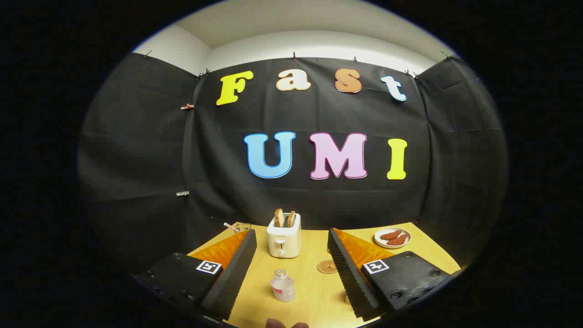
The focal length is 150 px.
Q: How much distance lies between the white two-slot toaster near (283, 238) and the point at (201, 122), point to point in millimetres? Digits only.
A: 997
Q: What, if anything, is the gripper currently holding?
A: The gripper is not holding anything; its jaws are open.
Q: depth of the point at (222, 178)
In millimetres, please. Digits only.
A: 862
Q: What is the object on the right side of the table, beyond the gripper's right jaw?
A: It is a white plate with reddish-brown items on it.
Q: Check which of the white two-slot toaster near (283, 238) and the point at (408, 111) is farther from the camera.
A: point at (408, 111)
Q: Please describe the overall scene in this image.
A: A fisheye view shows an open two-jaw gripper over a light wooden table that holds a white toaster with bread in it, a small clear container, a round brown coaster and a plate of reddish-brown items. Behind the table hangs a black cloth backdrop with large colourful letters spelling "Fast UMI".
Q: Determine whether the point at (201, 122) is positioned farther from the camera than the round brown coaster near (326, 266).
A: Yes.
